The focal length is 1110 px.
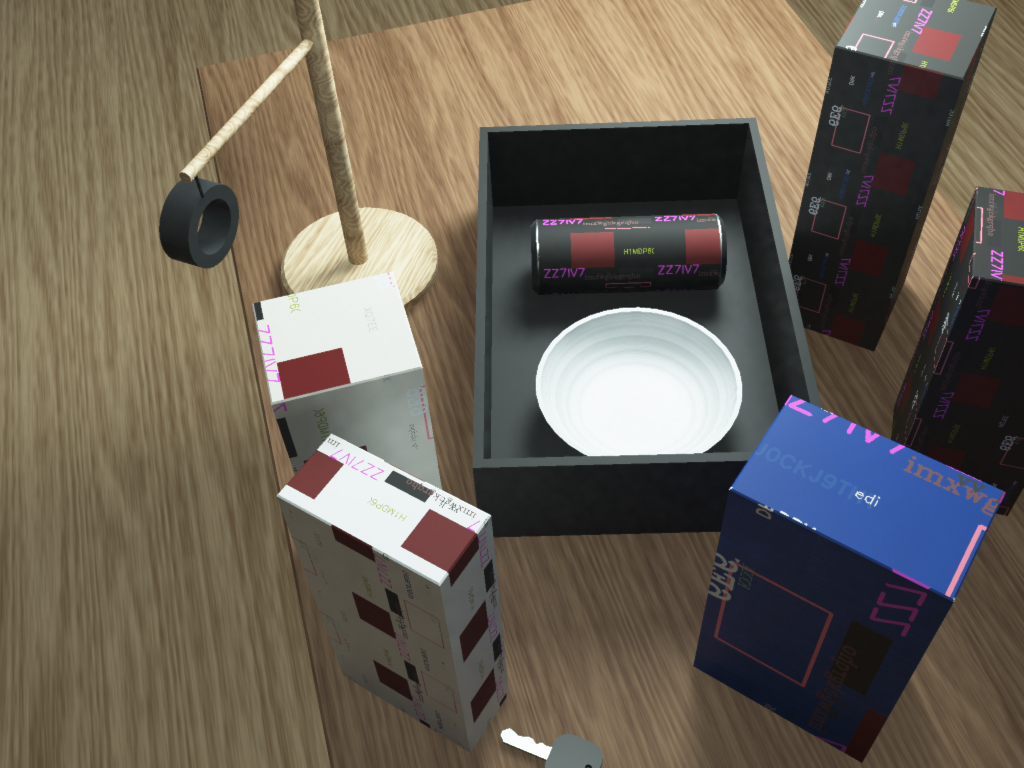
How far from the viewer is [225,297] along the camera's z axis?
68.98 inches

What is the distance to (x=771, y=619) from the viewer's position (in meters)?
0.537

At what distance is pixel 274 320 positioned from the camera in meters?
0.529

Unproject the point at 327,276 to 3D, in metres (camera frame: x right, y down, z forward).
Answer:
(-0.134, -0.078, 0.805)

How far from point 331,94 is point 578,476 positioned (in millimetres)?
286

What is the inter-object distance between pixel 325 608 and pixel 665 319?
12.32 inches

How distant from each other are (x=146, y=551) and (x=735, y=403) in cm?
101.2

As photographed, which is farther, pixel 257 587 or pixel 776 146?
pixel 257 587

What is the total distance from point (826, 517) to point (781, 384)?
255 millimetres

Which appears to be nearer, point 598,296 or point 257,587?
point 598,296

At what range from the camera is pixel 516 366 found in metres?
0.760

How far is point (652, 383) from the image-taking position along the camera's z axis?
741 millimetres

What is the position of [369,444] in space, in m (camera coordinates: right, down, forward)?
(-0.069, 0.029, 0.539)

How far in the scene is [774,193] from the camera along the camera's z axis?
86.3 cm

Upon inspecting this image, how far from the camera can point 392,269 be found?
0.807 m

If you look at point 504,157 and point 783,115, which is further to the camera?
point 783,115

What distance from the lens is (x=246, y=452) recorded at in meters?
1.561
